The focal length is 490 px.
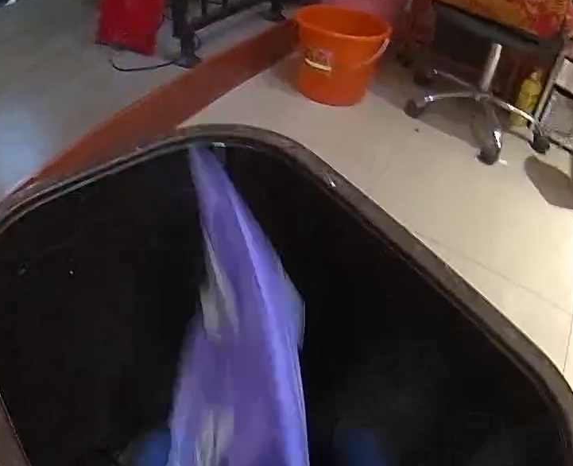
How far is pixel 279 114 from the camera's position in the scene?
4.590 ft

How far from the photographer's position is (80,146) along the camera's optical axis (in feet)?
3.399

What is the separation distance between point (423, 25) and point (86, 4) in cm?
129.2

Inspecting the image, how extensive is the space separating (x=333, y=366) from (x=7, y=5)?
2233 millimetres

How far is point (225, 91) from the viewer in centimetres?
145.5

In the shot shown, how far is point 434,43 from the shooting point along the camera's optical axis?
1645mm

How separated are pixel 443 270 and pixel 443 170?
3.791ft

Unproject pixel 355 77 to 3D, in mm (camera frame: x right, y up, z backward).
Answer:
(208, 470, -1410)

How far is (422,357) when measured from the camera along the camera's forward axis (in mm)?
234

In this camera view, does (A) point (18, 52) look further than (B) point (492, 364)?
Yes

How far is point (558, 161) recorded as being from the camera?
1438mm

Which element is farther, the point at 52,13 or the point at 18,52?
the point at 52,13

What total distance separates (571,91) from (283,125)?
942 mm

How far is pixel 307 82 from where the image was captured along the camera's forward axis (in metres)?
1.453

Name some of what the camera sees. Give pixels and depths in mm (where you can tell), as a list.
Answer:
- purple plastic bag [239, 416]
- brown-rimmed trash bin [561, 392]: 172 mm
- orange bucket [334, 54]: 1335 mm

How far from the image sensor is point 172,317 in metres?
0.346

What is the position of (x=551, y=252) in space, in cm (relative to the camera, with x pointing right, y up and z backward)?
(67.4, -2.6, -111.8)

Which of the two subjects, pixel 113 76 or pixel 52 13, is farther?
pixel 52 13
